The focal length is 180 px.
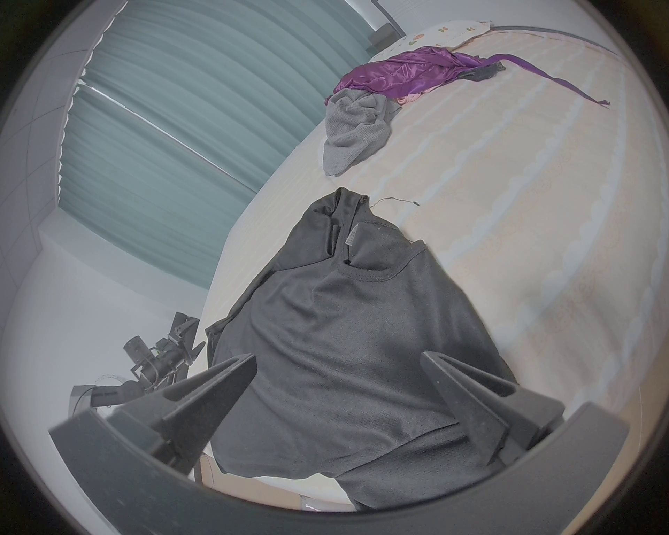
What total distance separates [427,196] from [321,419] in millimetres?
266

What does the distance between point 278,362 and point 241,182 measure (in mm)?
1703

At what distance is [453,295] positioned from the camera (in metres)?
0.12

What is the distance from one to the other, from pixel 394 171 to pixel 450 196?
0.11m

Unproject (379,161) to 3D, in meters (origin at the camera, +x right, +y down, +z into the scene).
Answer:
(0.079, -0.184, 0.280)

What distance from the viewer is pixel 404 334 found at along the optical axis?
0.451ft

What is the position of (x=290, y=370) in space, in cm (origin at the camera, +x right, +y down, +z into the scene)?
(-5.6, 13.2, 21.1)

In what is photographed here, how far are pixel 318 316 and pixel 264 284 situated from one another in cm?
20.3

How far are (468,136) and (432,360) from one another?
0.27 meters

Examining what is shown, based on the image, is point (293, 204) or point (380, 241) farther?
point (293, 204)

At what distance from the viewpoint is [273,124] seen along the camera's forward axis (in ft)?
3.84

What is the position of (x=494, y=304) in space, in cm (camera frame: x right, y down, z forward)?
(11.8, 2.7, 10.4)

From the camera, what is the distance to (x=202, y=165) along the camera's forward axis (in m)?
1.23

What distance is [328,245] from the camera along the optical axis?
0.867 ft

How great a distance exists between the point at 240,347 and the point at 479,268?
0.41m

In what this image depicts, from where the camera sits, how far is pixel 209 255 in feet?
6.31

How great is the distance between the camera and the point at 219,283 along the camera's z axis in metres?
0.76

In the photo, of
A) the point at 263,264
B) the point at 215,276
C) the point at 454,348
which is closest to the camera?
the point at 454,348

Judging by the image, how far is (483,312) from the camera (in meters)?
0.11

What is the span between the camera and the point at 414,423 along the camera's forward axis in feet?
0.33

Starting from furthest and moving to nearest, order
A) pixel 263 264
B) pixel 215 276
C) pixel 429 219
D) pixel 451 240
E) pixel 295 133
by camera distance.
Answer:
pixel 295 133 → pixel 215 276 → pixel 263 264 → pixel 429 219 → pixel 451 240

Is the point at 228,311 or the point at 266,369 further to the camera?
the point at 228,311
